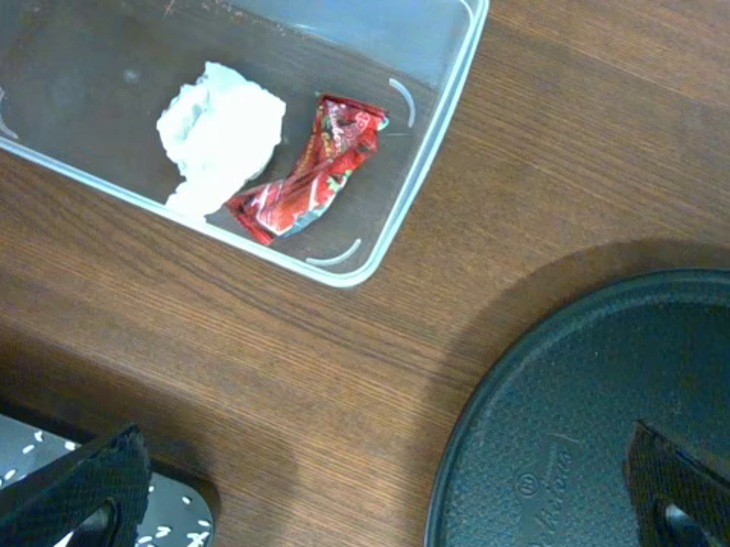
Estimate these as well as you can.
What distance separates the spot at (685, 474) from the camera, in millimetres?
Maybe 74 mm.
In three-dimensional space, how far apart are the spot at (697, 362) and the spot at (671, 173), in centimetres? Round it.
Looks like 13 cm.
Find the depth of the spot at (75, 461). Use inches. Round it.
Roughly 3 in.
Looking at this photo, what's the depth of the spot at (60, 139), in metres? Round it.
The depth is 0.34 m.
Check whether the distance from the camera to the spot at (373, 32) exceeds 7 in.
Yes.
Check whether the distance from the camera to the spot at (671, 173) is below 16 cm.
No.
